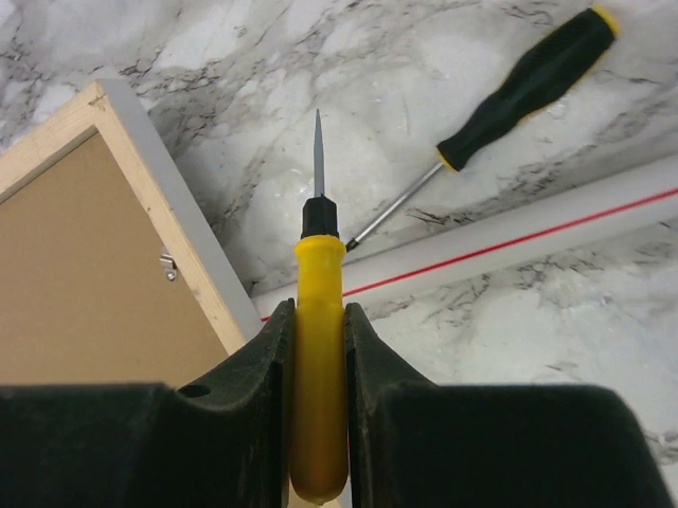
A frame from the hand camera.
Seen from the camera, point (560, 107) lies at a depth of 189mm.
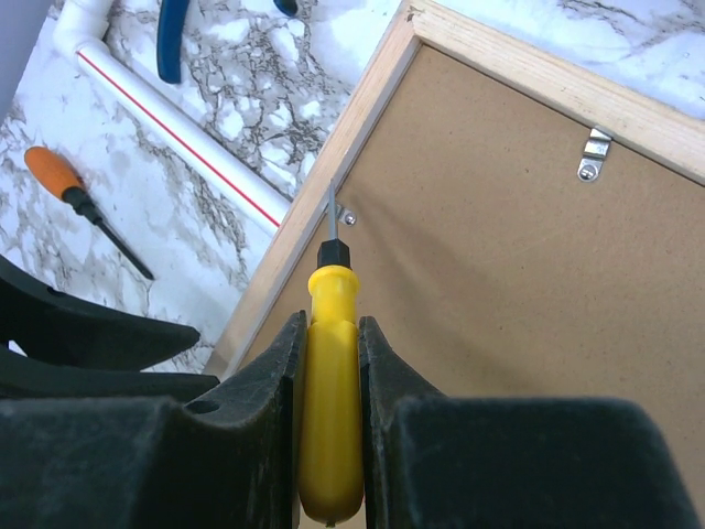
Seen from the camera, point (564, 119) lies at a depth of 173mm.
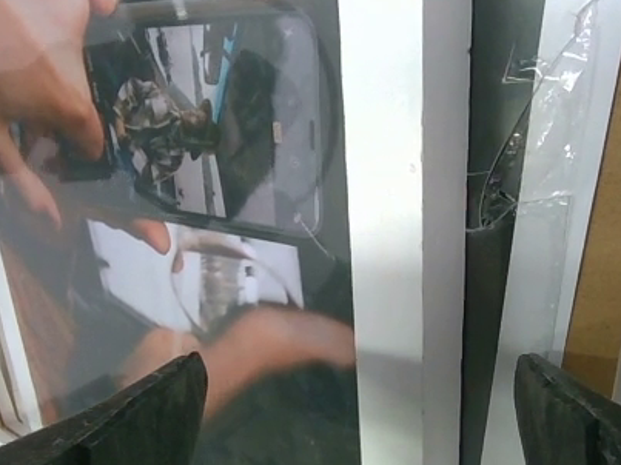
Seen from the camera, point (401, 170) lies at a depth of 135mm.
